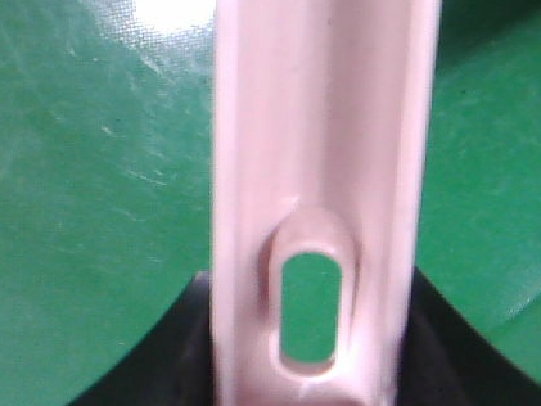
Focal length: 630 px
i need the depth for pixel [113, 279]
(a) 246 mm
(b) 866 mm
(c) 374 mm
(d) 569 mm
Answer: (a)
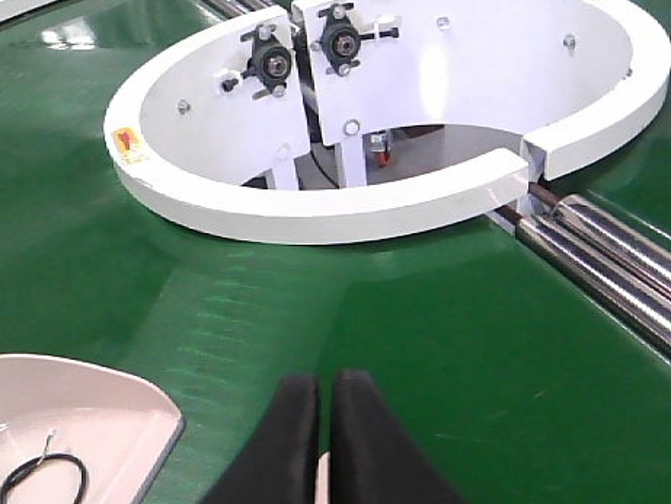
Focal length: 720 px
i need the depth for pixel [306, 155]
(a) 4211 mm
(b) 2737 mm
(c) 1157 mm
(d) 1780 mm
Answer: (c)
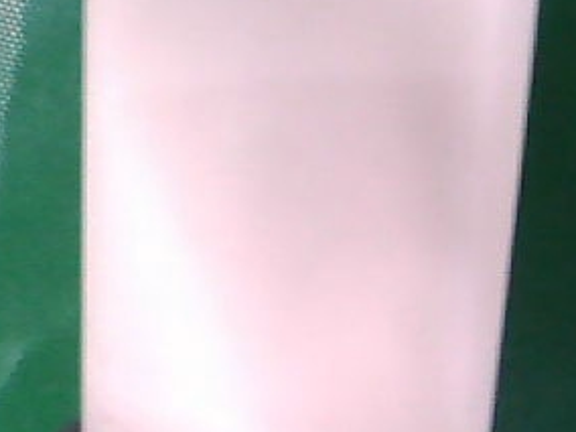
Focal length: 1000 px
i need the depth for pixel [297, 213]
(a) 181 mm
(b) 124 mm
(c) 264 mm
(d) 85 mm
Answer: (d)
